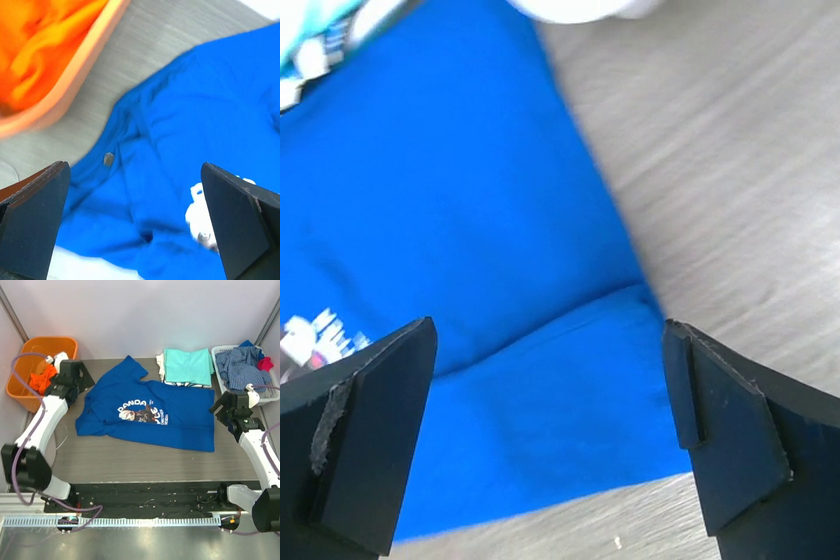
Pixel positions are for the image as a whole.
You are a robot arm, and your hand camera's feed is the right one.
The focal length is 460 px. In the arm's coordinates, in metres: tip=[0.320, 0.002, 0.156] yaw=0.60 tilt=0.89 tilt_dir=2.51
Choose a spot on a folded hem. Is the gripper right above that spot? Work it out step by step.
Folded hem: at (567, 385)
Going straight down, the gripper lands at: (638, 299)
Error right in the image ~ -0.046 m
Error up in the image ~ -0.059 m
Image right, in the arm's axes = (cos(yaw), sin(yaw)) = (cos(0.60), sin(0.60)) = (0.825, 0.565)
Image up, in the arm's axes = (-sin(yaw), cos(yaw)) = (-0.565, 0.825)
Move = error right * image right + error up * image up = -0.046 * (0.825, 0.565) + (-0.059) * (-0.565, 0.825) = (-0.005, -0.075) m
New position = tip + move = (0.320, 0.002) + (-0.005, -0.075) = (0.315, -0.073) m
Distance to move = sqrt((-0.005)**2 + (-0.075)**2) = 0.075 m
Lined up (within 0.02 m)? 0.075 >= 0.02, so no
